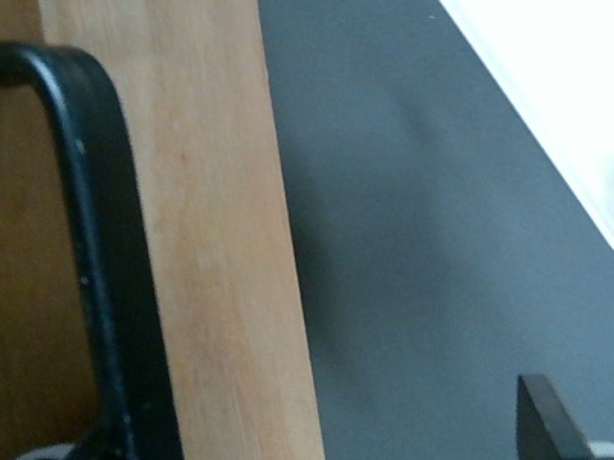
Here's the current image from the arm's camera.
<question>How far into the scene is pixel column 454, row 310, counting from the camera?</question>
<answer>37.0 centimetres</answer>
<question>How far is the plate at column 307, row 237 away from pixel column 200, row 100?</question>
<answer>Not in the image</answer>
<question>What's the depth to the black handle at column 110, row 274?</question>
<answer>11.1 centimetres</answer>
